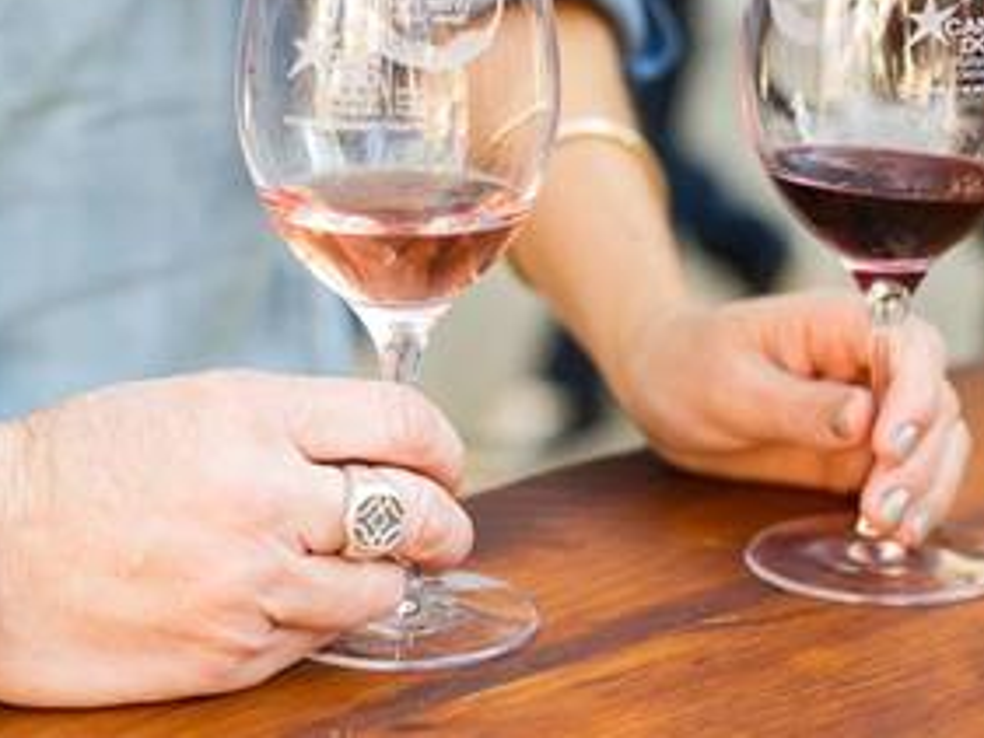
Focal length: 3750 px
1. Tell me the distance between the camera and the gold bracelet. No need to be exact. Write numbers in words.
One hundred seventeen centimetres
